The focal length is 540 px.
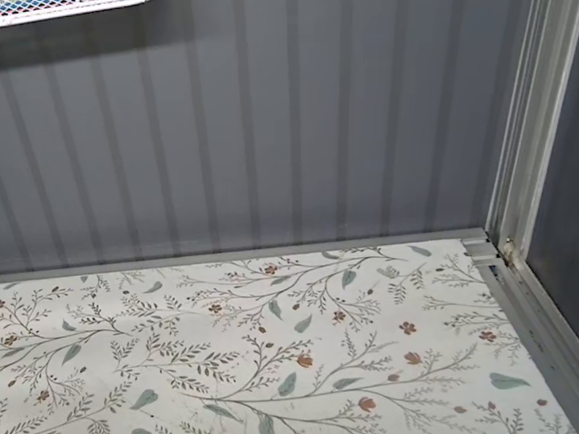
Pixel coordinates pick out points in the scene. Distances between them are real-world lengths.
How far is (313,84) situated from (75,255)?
0.398 metres

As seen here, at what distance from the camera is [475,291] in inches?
26.41

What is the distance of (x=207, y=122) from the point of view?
0.662m

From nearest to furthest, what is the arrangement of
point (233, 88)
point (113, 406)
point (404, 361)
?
point (113, 406) → point (404, 361) → point (233, 88)

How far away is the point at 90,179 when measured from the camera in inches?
26.82

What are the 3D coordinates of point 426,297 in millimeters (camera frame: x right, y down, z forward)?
(144, 86, 666)

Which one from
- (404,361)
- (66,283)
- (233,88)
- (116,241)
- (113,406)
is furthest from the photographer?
(116,241)

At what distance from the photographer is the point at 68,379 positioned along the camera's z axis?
1.866ft

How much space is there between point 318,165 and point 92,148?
11.37 inches

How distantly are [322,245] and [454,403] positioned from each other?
27.0 centimetres

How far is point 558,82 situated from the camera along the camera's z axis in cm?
66.1

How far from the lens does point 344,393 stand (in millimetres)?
561

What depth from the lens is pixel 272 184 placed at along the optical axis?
0.722 metres

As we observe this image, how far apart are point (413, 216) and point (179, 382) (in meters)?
0.381

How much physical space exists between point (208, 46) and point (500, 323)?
1.367ft

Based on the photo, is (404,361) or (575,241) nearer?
(404,361)

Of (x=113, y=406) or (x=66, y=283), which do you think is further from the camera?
(x=66, y=283)

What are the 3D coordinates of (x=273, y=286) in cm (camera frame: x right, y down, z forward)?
(-2.6, 8.1, 68.3)

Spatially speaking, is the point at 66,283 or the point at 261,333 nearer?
the point at 261,333

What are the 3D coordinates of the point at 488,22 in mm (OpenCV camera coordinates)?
(199, -192, 648)

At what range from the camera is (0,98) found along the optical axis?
23.79 inches

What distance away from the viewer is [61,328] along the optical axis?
0.631m

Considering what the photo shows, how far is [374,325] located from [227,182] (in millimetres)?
244
